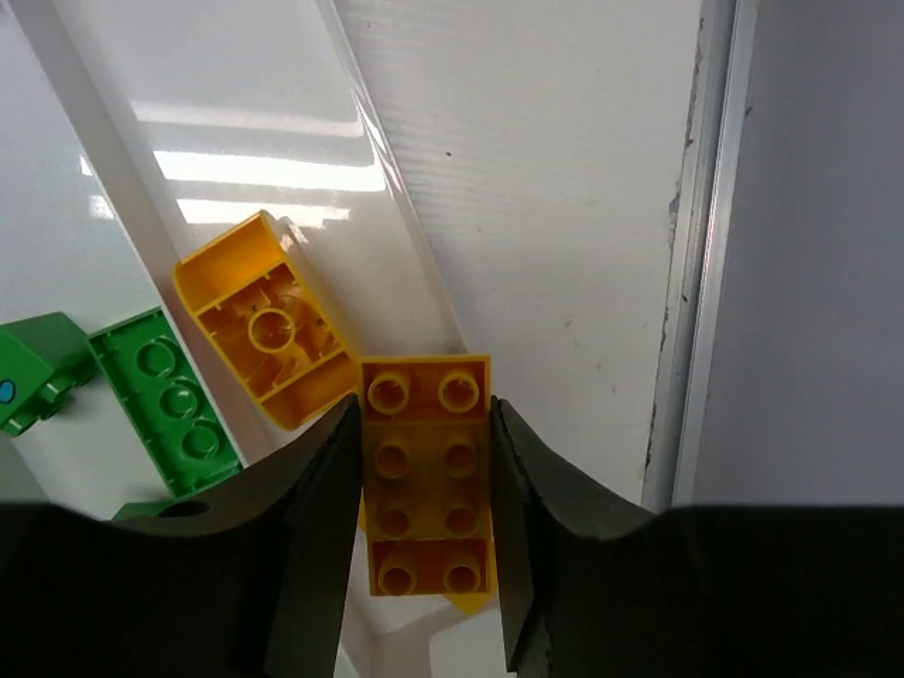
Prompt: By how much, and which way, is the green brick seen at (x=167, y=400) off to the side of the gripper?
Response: 9.2 centimetres left

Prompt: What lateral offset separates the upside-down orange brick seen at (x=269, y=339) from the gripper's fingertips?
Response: 4.7 centimetres left

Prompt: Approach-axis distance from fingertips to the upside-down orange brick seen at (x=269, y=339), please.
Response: 2.1 centimetres

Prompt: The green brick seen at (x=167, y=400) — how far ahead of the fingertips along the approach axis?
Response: 2.3 centimetres

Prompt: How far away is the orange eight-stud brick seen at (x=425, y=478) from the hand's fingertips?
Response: 1.9 centimetres

